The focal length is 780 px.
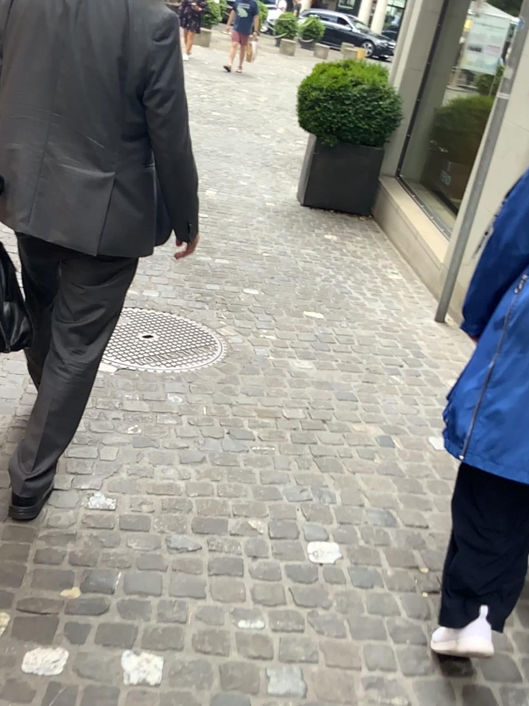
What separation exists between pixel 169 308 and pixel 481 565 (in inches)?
94.7

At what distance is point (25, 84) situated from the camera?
1881mm

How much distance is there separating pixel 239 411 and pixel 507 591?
137 centimetres

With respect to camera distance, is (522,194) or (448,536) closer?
(522,194)

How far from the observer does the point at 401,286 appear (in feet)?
15.9

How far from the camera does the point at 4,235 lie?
2.03m

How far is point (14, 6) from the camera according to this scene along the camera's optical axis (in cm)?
186

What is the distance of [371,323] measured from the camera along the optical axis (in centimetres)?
415

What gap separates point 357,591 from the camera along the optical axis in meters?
2.11

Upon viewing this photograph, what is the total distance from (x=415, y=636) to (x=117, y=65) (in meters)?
1.59

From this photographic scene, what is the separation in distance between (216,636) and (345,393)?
1.55m

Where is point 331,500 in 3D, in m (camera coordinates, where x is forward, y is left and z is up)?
(2.51, -0.21, -0.47)

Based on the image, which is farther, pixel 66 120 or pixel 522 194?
pixel 66 120

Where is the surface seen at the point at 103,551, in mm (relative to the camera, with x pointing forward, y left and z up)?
(2108, 434, -533)

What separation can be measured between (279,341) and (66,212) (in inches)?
73.2

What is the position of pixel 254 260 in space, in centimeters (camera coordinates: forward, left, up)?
(489, 7, 58)

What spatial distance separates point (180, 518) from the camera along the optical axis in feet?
7.56

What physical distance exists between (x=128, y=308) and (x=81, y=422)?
1202 millimetres

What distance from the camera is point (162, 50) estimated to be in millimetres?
1896

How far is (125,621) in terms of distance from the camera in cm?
188
